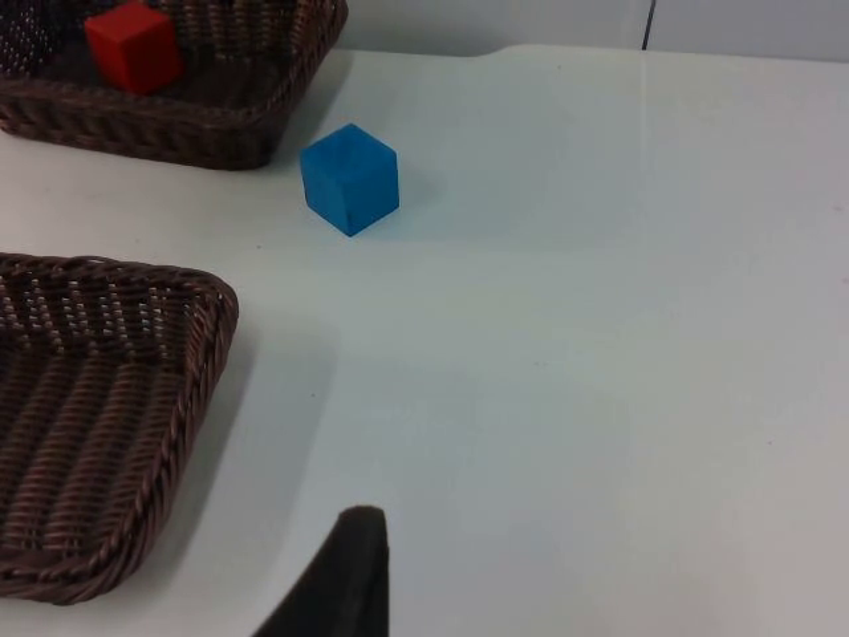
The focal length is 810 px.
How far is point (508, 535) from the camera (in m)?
0.42
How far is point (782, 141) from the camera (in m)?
0.64
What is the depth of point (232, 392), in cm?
48.4
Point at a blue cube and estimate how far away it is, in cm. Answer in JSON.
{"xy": [349, 178], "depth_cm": 53.8}
